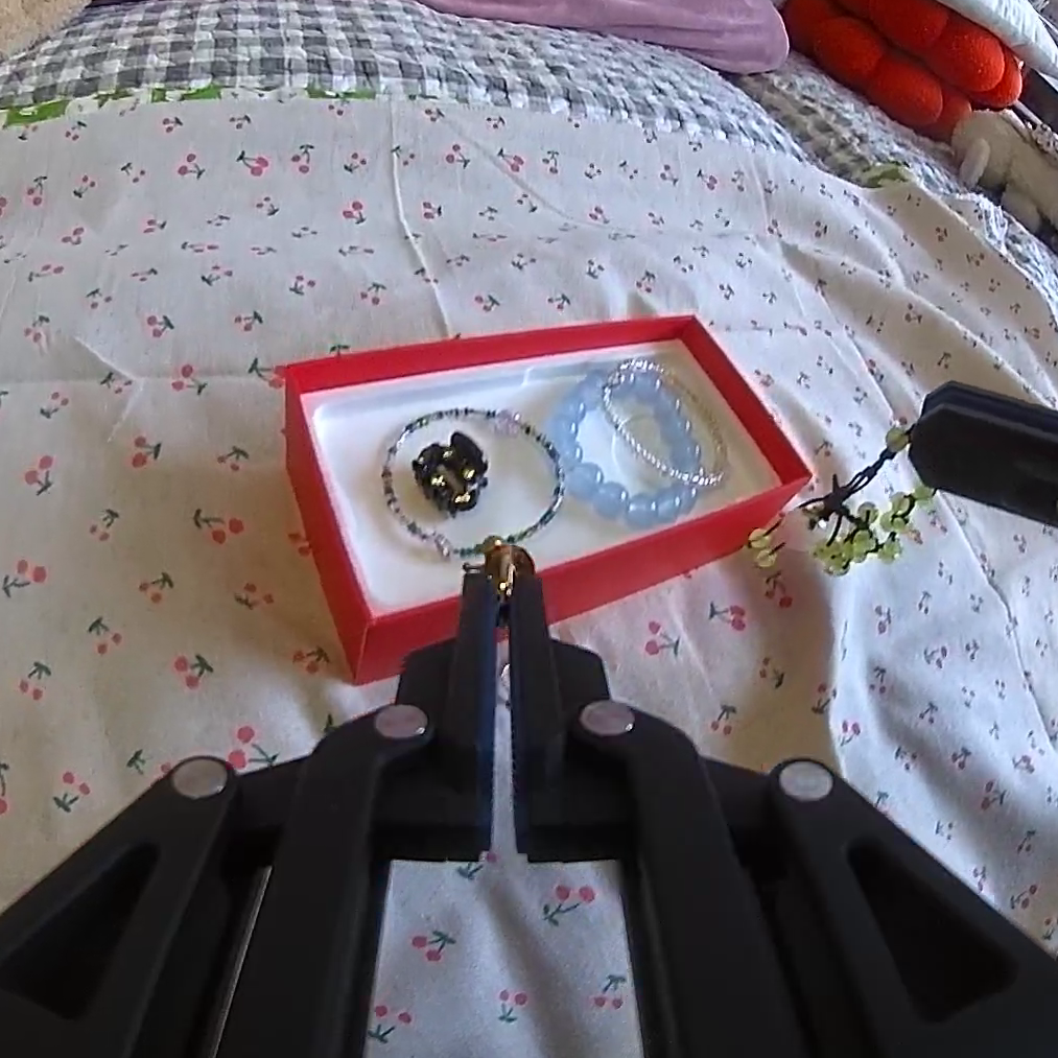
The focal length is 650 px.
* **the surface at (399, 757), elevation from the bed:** 12cm
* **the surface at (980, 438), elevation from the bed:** 15cm
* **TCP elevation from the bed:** 8cm
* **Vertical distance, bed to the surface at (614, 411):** 3cm
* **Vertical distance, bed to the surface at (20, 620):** 0cm
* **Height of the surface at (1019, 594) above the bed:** 0cm
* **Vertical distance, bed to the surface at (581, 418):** 3cm
